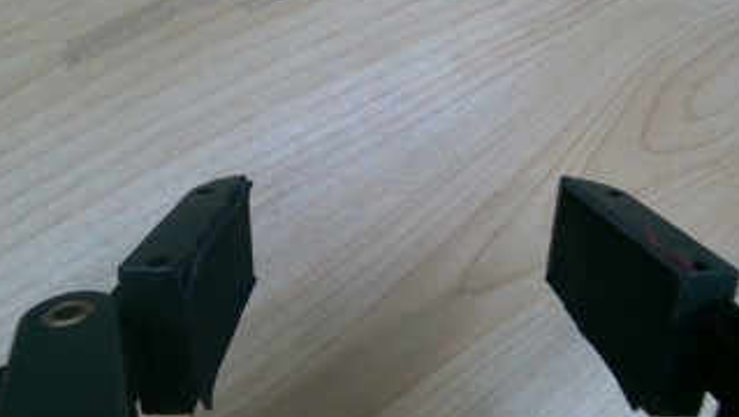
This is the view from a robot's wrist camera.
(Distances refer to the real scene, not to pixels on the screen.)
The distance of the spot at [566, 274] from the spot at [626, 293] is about 0.7 inches.
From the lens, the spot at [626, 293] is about 3.1 inches away.
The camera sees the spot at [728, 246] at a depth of 5.7 inches.
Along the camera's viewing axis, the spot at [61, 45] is 5.7 inches out.
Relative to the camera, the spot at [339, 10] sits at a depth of 6.3 inches.
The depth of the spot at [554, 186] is 5.7 inches.
